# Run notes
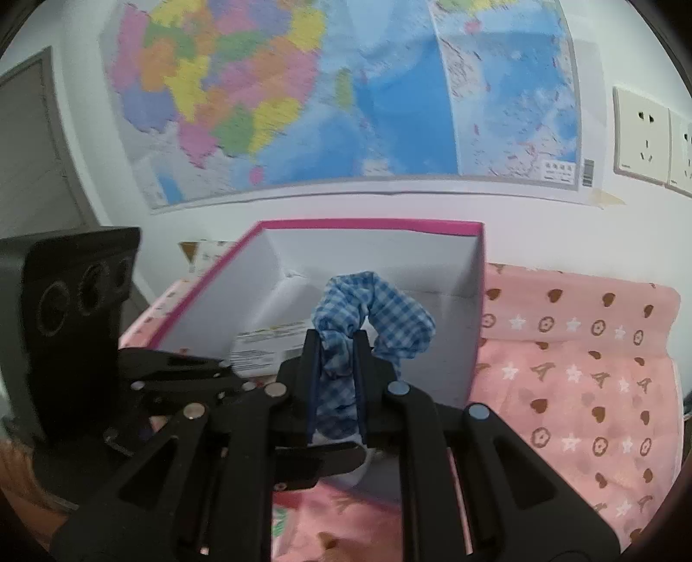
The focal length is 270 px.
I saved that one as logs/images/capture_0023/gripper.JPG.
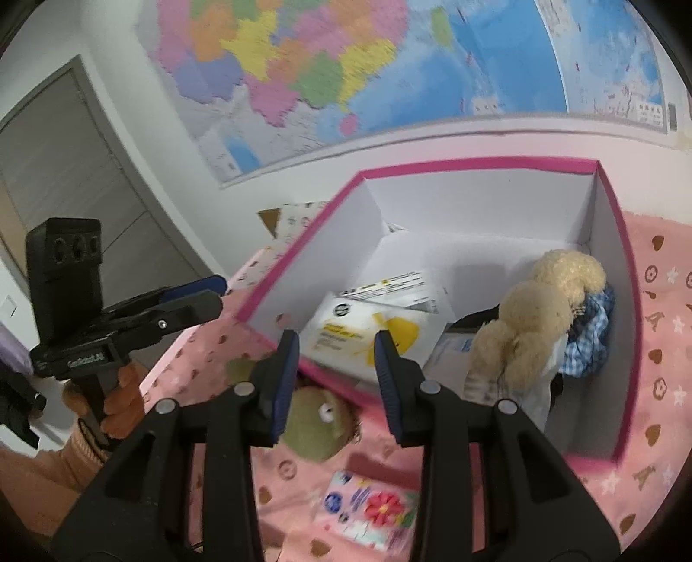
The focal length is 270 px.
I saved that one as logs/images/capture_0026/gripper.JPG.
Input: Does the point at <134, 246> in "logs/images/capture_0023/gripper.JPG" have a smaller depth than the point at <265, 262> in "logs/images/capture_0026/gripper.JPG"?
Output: Yep
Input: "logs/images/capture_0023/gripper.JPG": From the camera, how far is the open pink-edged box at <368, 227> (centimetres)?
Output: 28.9 centimeters
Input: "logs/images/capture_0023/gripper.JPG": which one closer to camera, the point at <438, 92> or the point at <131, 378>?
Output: The point at <131, 378>
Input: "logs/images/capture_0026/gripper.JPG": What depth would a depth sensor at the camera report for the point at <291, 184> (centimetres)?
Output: 50.0 centimeters
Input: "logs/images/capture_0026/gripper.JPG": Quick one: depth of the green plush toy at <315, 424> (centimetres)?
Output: 18.0 centimeters
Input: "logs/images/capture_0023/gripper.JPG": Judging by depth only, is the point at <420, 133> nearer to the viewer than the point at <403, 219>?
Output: Yep
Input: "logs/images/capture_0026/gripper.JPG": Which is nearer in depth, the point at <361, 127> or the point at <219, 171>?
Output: The point at <361, 127>
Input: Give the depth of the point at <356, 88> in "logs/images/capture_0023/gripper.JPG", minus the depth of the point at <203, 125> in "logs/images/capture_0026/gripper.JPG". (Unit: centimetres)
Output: -29.8 centimeters
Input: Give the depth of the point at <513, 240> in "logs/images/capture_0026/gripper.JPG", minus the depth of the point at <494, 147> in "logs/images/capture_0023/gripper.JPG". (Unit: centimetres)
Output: 6.2 centimeters
